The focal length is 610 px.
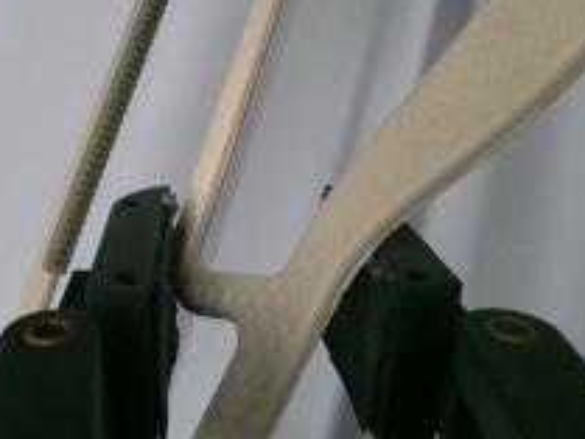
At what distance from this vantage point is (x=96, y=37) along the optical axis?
0.334 m

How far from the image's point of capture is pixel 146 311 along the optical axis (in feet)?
0.255

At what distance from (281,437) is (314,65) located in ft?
0.462

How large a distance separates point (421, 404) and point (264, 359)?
22mm

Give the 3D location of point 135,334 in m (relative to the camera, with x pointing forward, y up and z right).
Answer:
(0.078, -0.015, -0.021)

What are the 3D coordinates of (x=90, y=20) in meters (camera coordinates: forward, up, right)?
(0.345, 0.117, -0.118)

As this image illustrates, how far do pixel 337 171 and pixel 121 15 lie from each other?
0.183 m

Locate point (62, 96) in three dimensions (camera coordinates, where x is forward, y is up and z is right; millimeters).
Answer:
(330, 70, -130)

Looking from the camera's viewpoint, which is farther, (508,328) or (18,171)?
(18,171)

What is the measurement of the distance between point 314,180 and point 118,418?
0.151 meters

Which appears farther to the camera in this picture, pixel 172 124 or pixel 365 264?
pixel 172 124

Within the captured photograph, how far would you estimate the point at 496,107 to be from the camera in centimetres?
7.5

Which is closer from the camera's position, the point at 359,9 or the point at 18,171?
the point at 359,9

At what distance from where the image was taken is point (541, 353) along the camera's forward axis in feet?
0.248

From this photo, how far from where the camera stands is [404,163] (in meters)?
0.082

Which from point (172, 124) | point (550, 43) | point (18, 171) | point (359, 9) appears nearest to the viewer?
point (550, 43)

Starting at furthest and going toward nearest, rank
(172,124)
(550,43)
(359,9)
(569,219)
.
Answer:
(172,124)
(359,9)
(569,219)
(550,43)

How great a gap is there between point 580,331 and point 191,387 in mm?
124

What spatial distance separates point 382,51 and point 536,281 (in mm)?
102

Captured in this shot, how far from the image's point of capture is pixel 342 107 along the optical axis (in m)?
0.229

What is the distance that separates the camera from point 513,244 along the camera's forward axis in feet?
0.594

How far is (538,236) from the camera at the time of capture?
0.179m

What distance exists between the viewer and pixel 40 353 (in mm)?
67
